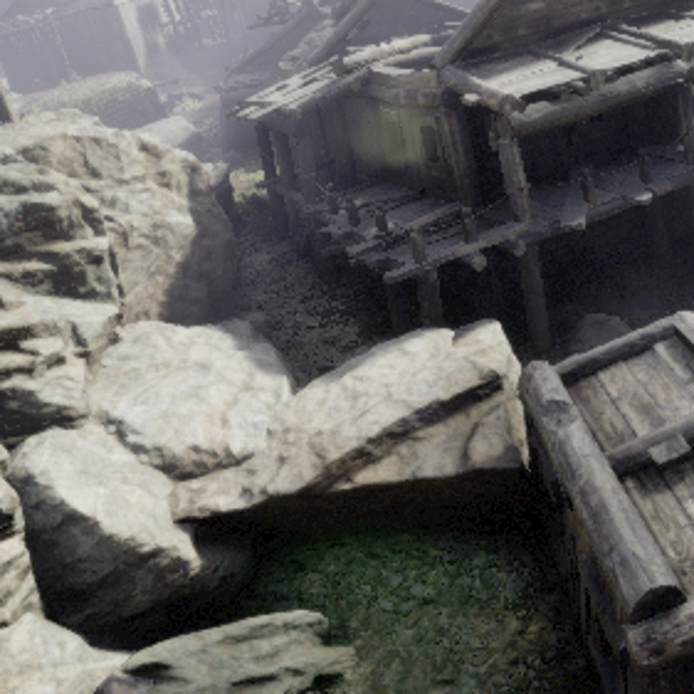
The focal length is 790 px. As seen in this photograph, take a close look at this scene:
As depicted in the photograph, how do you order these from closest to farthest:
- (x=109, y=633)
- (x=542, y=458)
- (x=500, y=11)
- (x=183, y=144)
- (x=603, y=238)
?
(x=542, y=458) < (x=109, y=633) < (x=500, y=11) < (x=603, y=238) < (x=183, y=144)

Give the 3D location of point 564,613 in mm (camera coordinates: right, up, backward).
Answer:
(2927, -3469, -10929)

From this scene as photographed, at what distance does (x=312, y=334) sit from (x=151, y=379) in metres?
5.21

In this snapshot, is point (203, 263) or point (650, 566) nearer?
point (650, 566)

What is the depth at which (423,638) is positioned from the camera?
11111mm

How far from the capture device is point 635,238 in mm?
19380

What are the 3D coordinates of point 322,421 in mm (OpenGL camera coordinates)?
(-353, -1097, -12862)

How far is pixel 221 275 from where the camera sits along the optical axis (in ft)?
69.8

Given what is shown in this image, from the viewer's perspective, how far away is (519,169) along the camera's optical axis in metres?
15.3

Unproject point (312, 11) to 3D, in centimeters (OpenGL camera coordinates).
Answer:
(-158, 1579, -3536)

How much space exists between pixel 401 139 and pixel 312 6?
1886cm

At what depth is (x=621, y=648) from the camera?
300 inches

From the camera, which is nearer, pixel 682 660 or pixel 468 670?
pixel 682 660

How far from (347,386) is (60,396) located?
15.0 feet

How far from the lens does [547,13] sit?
1726cm

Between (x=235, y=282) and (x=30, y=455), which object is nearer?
(x=30, y=455)

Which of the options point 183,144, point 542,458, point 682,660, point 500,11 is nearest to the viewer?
point 682,660

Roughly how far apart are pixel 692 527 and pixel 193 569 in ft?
22.4

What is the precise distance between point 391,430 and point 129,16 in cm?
5506

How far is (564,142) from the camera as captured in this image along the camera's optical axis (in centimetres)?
1799

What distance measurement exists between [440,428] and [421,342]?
2414 millimetres

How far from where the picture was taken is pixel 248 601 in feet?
40.6

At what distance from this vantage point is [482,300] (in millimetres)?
18244
